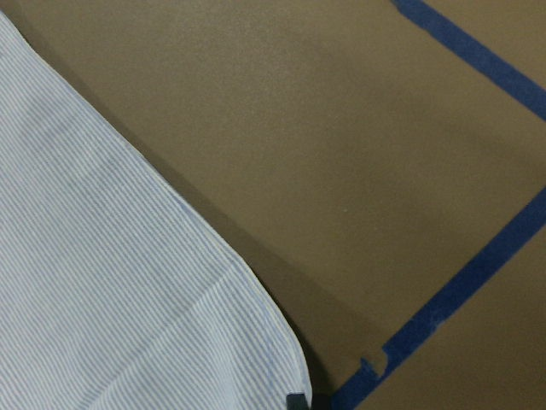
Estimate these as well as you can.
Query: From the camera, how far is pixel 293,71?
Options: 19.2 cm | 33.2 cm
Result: 19.2 cm
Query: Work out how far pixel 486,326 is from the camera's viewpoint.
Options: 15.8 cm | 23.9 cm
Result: 15.8 cm
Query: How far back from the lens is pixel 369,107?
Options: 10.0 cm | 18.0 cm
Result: 18.0 cm
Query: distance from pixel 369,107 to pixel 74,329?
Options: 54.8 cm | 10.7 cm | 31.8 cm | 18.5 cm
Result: 18.5 cm
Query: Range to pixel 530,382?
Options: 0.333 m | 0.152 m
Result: 0.152 m
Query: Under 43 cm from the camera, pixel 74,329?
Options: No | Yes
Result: Yes
